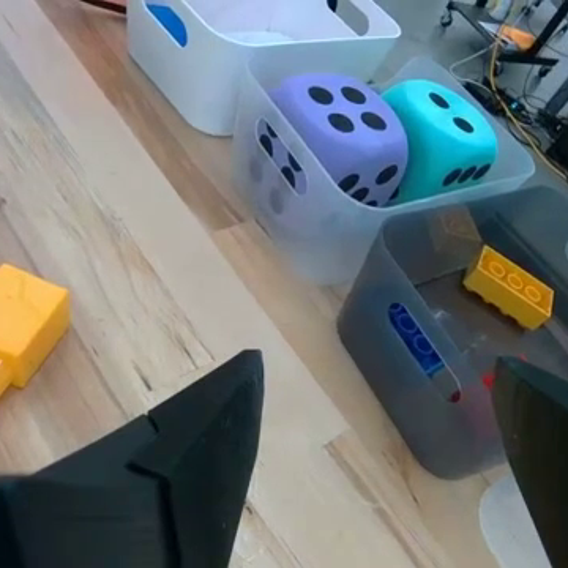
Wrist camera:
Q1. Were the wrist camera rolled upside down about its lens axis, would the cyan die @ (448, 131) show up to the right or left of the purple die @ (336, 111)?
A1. Left.

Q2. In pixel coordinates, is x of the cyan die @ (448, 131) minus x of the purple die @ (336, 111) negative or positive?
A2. Positive.

